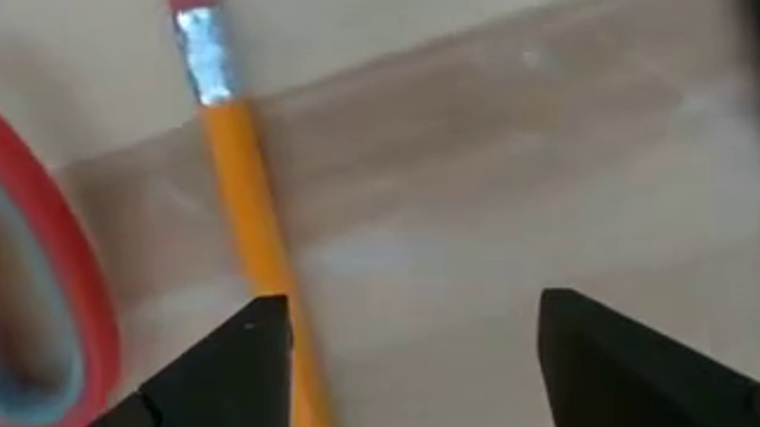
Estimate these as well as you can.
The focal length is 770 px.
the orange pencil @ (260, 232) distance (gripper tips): 0.029 m
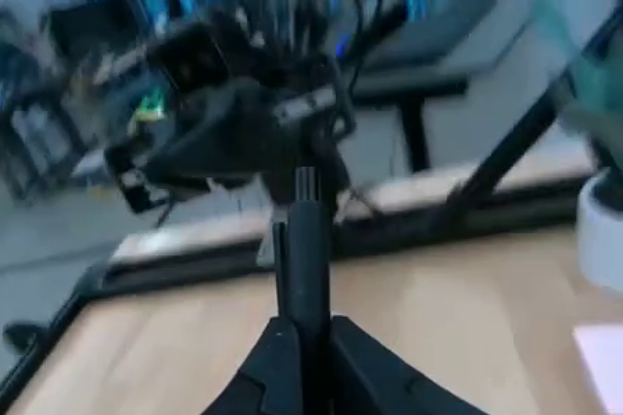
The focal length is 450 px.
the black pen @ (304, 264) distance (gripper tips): 0.019 m
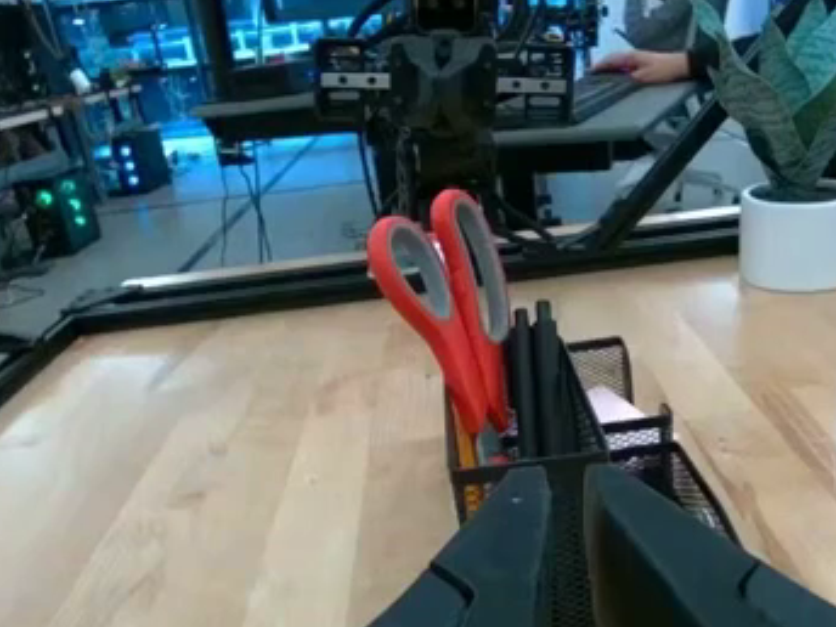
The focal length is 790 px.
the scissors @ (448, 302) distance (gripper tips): 0.211 m
